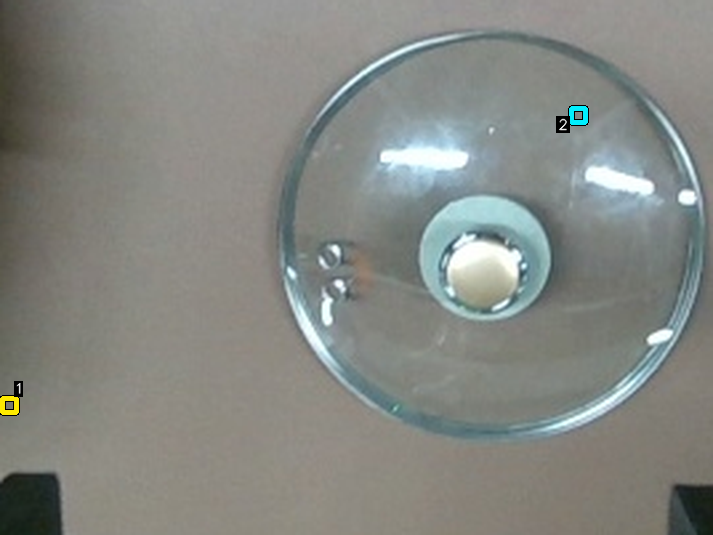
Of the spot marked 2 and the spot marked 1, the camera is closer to the spot marked 2.
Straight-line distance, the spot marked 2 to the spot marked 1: 389 millimetres.
